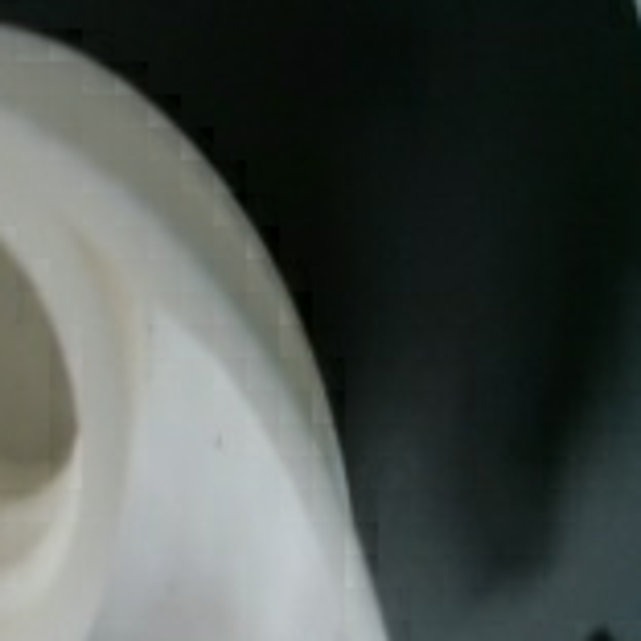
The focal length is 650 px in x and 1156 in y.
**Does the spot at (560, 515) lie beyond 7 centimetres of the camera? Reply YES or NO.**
YES

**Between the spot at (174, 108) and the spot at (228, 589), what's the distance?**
The estimated distance from the spot at (228, 589) to the spot at (174, 108) is 3.5 centimetres.

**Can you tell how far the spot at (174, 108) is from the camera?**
The spot at (174, 108) lies at roughly 8.2 centimetres from the camera.

